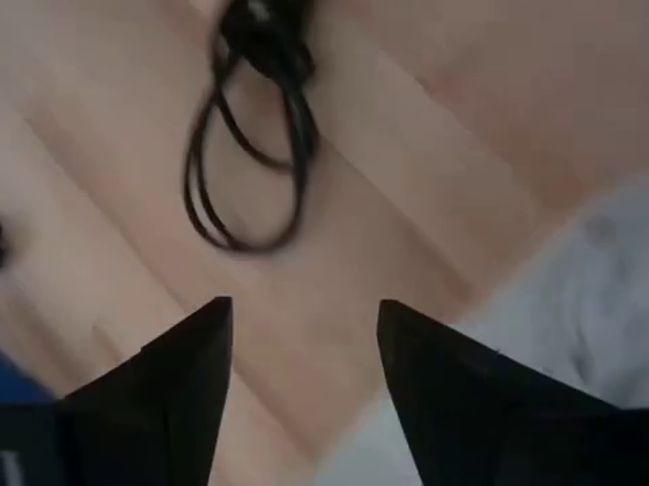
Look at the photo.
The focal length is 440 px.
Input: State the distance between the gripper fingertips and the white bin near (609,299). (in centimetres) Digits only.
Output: 14.5
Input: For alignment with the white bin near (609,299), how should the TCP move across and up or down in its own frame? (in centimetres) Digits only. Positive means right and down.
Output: 12.8, 2.6
